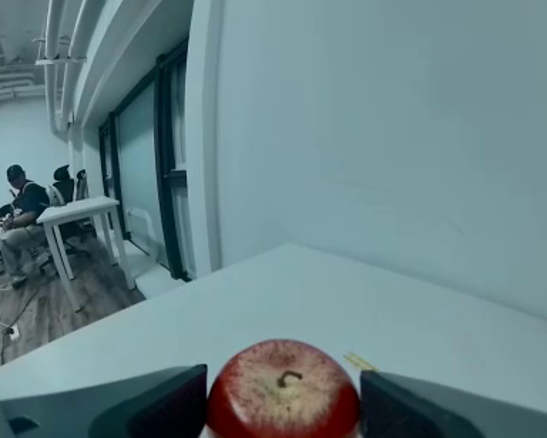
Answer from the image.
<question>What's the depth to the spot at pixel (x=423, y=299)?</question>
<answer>26.1 cm</answer>
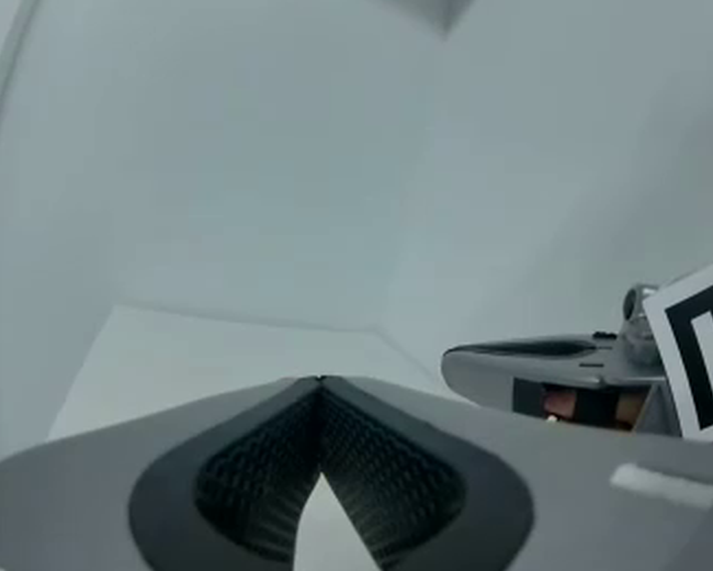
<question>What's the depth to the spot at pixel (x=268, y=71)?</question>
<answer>57.1 cm</answer>
